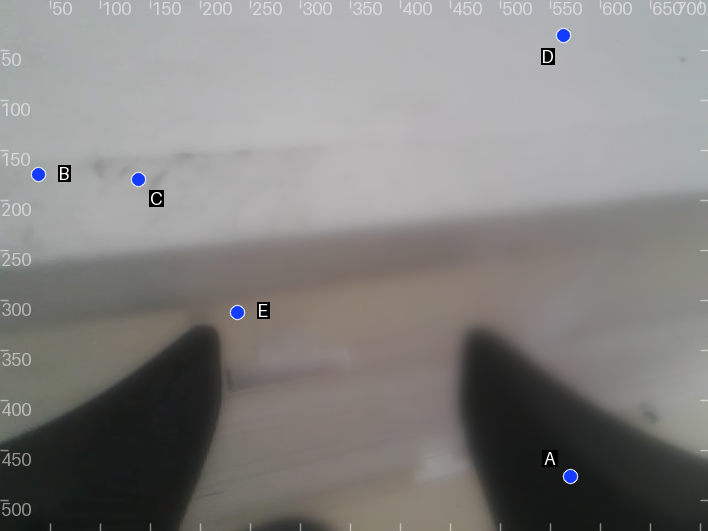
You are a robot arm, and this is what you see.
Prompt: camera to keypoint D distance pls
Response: About 0.136 m.

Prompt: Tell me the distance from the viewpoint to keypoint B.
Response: About 0.077 m.

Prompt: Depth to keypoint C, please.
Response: About 0.080 m.

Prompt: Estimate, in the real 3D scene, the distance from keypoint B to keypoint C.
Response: About 0.013 m.

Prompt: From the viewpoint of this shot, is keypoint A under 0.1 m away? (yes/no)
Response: Yes.

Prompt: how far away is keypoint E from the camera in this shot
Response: About 0.106 m.

